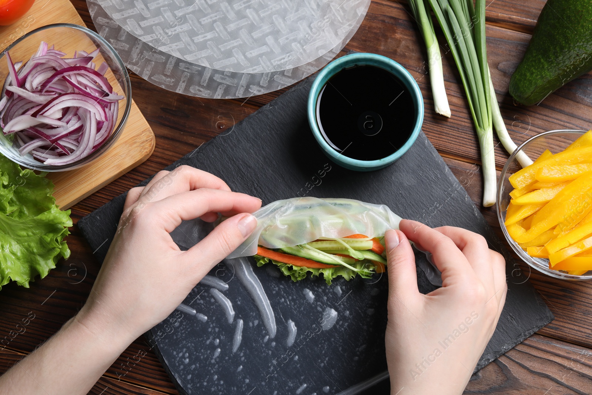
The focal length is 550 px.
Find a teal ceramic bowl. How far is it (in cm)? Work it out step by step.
Position in the image: (365, 62)
Edge pixels: (352, 169), (375, 54)
Size in pixels = √((375 − 352)² + (169 − 54)²) = 117 px
Physical size ≈ 8.7 cm
Distance from the camera = focal length × physical size / size in pixels = 550 × 8.7 / 117 = 40.9 cm
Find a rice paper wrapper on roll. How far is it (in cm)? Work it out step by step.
Position in the image: (315, 222)
Edge pixels: (228, 256), (397, 215)
Size in pixels = √((397 − 228)² + (256 − 215)²) = 174 px
Physical size ≈ 14.0 cm
Distance from the camera = focal length × physical size / size in pixels = 550 × 14.0 / 174 = 44.3 cm
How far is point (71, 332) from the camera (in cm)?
38.4
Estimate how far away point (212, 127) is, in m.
0.462
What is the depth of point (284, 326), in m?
0.442
